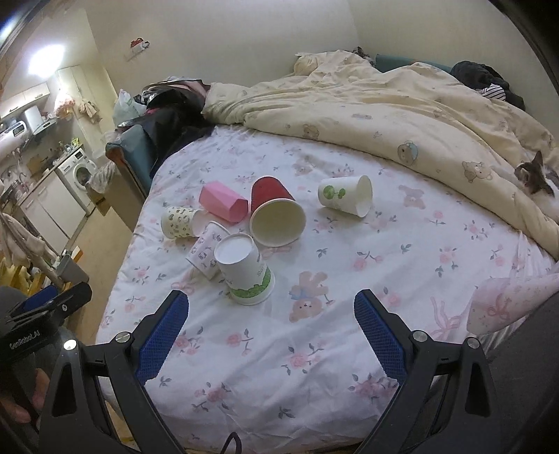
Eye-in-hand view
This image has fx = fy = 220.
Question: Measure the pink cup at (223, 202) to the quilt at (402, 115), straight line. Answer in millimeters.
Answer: It comes to 530 millimeters.

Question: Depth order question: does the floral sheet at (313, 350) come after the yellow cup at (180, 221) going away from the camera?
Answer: no

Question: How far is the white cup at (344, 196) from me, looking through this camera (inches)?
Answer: It's about 12.8 inches away.

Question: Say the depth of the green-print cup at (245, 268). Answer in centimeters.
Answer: It's 25.2 centimeters away.

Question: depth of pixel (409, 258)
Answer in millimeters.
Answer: The camera is 257 millimeters from pixel (409, 258).

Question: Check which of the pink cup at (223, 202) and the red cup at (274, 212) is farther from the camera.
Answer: The pink cup is more distant.

